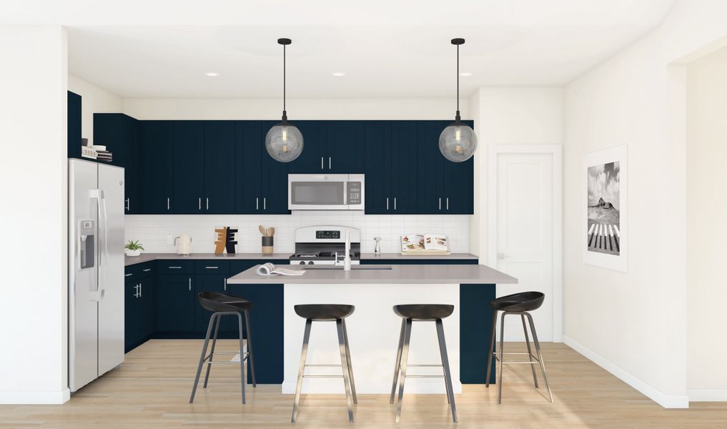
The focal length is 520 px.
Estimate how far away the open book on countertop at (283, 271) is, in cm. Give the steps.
Endpoints: (256, 269), (305, 270)
True size ~ 38.2 cm
Apparent size = sqrt((305 - 256)**2 + (270 - 269)**2) = 49 px
Depth = focal length * true size / apparent size = 520 * 38.2 / 49 = 405.4 cm
